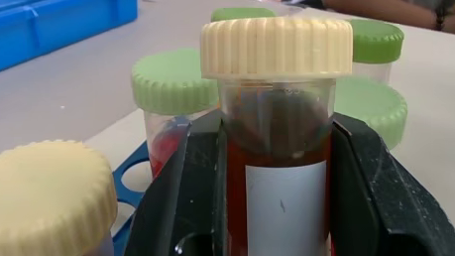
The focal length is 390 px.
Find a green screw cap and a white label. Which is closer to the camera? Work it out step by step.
Green screw cap: at (169, 85), depth ≈ 13.8 cm
White label: at (284, 196), depth ≈ 7.6 cm
Comparison: 7.6 < 13.8
Closer to the camera: white label
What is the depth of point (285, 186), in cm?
7.5
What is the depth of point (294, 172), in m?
0.07
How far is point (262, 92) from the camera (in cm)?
7.2
